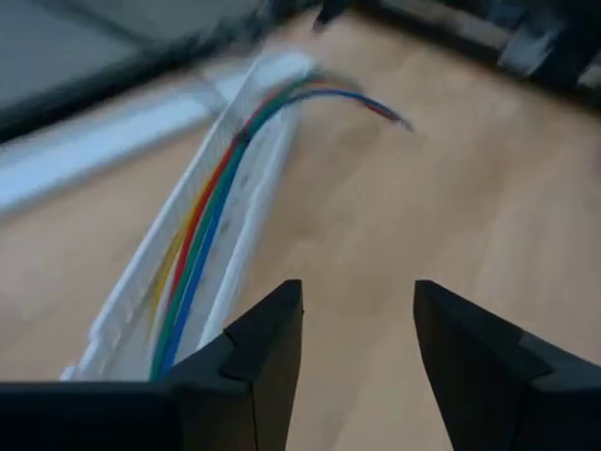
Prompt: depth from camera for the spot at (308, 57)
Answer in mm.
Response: From the lens, the spot at (308, 57) is about 500 mm away.

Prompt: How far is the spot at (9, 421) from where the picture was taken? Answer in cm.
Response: The spot at (9, 421) is at a depth of 3.7 cm.

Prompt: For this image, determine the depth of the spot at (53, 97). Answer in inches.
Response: Seen from the camera, the spot at (53, 97) lies at a depth of 13.1 in.

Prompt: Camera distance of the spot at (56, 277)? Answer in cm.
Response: The spot at (56, 277) appears at a camera distance of 24.6 cm.

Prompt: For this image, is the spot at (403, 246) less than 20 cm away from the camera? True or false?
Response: False

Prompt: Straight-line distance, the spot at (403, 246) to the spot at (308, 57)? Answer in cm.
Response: The spot at (308, 57) lies at a distance from the spot at (403, 246) of about 30.3 cm.

